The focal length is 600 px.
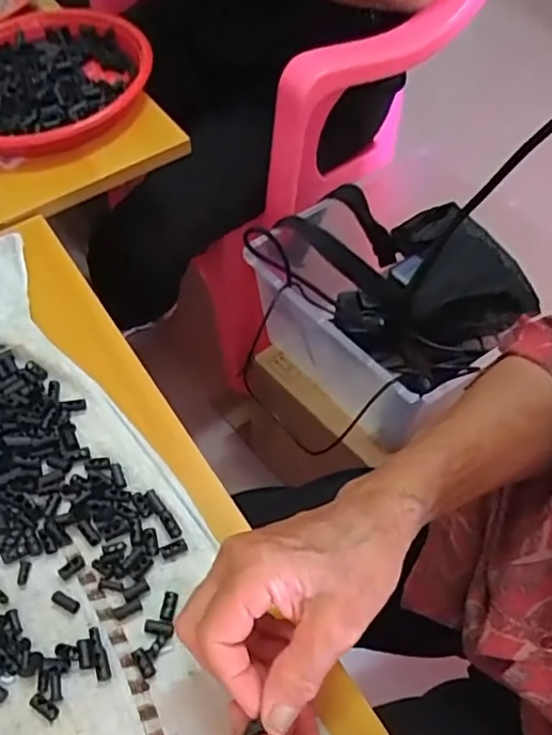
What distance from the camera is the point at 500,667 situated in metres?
0.366

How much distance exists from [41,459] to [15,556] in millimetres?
75

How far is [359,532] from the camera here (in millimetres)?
284

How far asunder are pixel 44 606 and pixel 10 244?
13.68 inches

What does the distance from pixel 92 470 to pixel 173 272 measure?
507 millimetres

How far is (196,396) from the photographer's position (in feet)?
3.350

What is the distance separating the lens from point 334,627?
0.856 ft

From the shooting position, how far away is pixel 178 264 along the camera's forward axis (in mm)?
879

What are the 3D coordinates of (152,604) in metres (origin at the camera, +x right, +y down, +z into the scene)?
(-0.081, 0.155, 0.357)

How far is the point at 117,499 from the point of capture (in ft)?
1.313

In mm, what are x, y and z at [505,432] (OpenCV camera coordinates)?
(128, 44, 367)

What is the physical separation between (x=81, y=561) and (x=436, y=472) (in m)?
0.229

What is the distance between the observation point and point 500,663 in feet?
1.198

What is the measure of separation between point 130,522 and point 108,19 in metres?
0.613

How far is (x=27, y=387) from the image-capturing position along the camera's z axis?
1.493ft

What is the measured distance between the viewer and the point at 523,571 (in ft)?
1.248

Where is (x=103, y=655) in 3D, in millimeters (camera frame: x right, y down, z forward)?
(-107, 179, 329)
